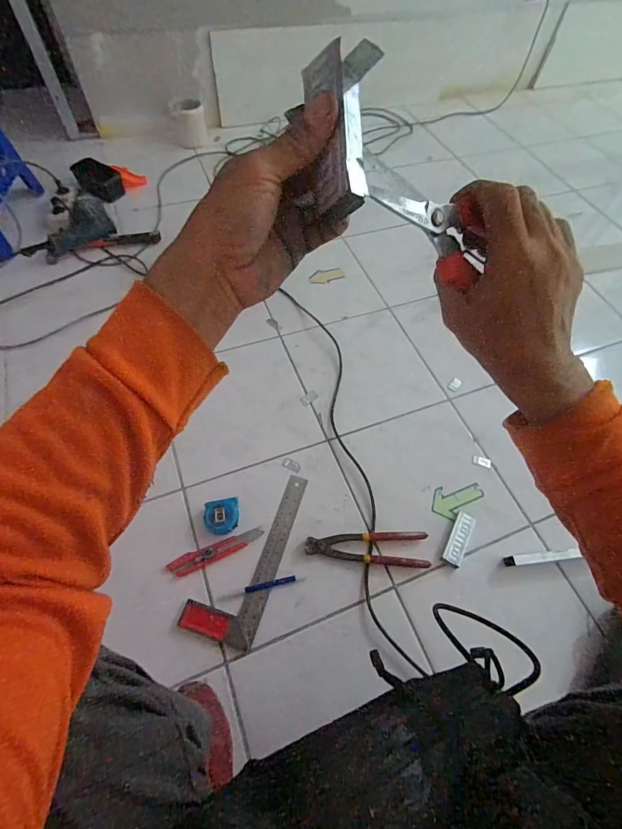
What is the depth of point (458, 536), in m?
0.688
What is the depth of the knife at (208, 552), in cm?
66.5
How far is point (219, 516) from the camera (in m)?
0.663
